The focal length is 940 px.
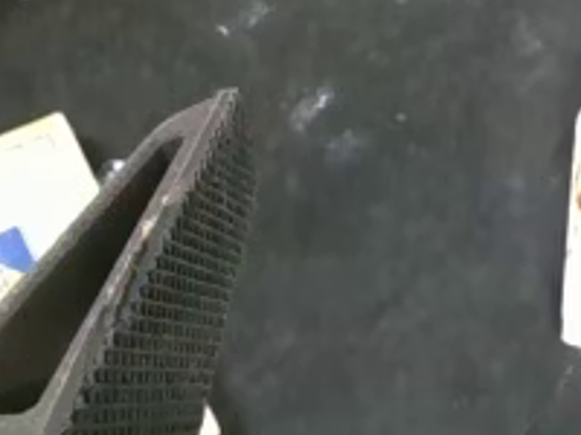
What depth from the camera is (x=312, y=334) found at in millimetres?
279

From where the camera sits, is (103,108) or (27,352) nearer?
(27,352)

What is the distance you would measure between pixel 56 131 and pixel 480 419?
5.60 inches

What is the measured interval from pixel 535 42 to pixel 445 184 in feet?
0.201

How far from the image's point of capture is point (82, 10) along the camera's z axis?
11.73 inches

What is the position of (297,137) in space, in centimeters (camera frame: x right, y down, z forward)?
(0.3, -2.4, 29.3)

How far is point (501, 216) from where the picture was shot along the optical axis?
11.45 inches

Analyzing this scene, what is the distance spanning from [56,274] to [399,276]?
19.8 cm

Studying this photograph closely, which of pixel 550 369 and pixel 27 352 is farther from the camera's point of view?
pixel 550 369

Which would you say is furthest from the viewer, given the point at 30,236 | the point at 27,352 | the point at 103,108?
the point at 103,108

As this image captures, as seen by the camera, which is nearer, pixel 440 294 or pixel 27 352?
pixel 27 352

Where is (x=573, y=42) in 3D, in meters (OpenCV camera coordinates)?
(0.096, -0.060, 0.308)

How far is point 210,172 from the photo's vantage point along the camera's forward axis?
0.111 metres

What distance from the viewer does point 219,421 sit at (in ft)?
0.893

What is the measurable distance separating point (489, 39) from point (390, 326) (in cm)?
10.1

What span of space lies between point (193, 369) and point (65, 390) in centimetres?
2.5

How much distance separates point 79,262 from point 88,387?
1.6cm

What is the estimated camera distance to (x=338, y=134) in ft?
0.965

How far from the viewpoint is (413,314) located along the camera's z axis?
0.925 feet

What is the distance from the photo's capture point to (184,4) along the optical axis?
30.1 cm

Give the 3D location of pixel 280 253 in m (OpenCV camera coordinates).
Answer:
(-0.001, 0.010, 0.285)

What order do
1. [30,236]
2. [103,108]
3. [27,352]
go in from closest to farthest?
[27,352] → [30,236] → [103,108]

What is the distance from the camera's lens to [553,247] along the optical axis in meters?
0.289
